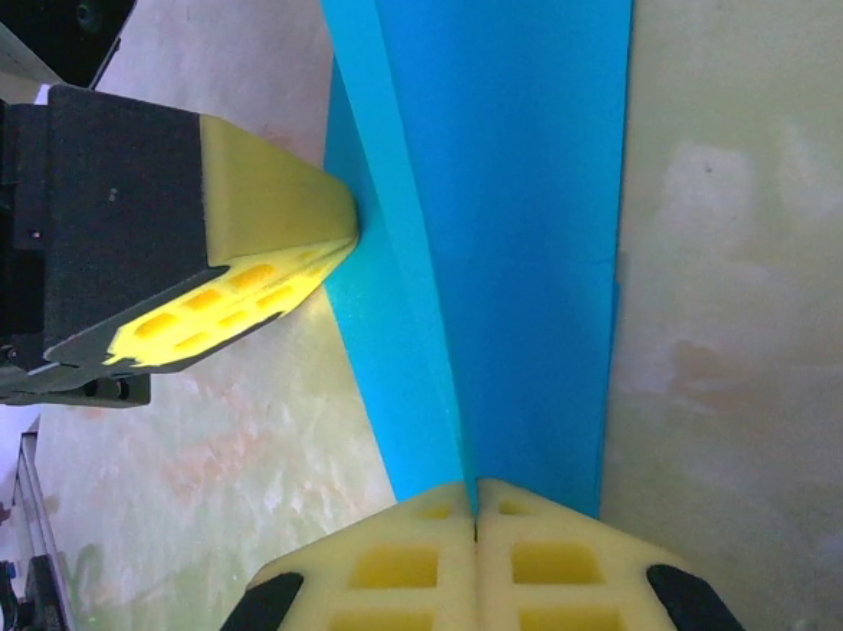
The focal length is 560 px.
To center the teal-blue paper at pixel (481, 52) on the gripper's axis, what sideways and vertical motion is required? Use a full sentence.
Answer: It's 0.1 cm right and 6.9 cm up in the gripper's frame.
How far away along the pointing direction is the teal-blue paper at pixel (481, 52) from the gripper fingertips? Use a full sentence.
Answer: Ignoring sideways offset, the teal-blue paper at pixel (481, 52) is ahead of the fingertips along the gripper's axis by 4.5 cm.
